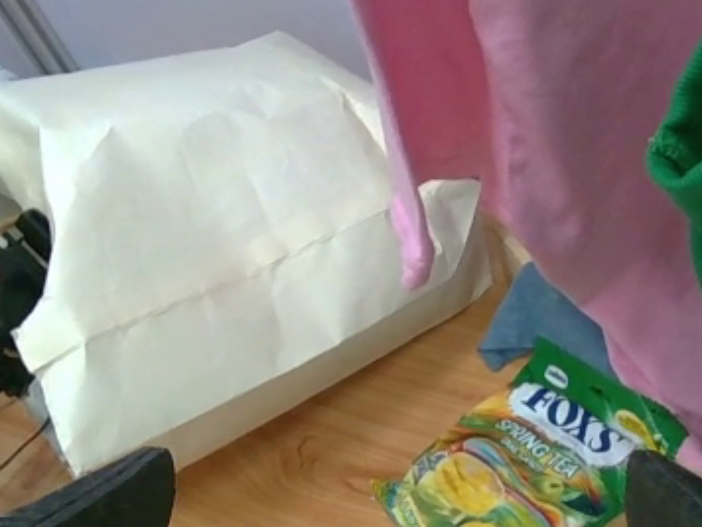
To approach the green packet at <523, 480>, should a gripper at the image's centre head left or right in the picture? Right.
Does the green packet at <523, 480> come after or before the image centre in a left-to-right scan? After.
